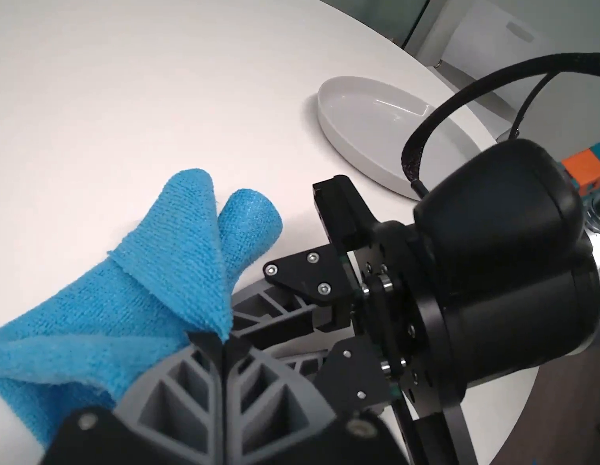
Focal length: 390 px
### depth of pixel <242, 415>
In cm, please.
About 8.0 cm

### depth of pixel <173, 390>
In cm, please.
About 8.1 cm

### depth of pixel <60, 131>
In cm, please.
About 23.7 cm

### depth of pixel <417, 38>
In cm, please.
About 190.8 cm

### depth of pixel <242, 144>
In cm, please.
About 30.5 cm

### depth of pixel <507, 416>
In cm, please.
About 22.6 cm

